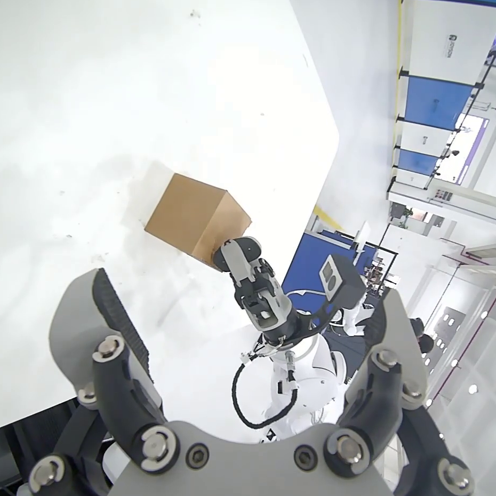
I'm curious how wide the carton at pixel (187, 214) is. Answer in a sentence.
A grasp on the carton at pixel (187, 214) requires a jaw opening of about 4.0 in.
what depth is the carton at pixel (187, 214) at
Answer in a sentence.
The camera sees the carton at pixel (187, 214) at a depth of 11.3 in.
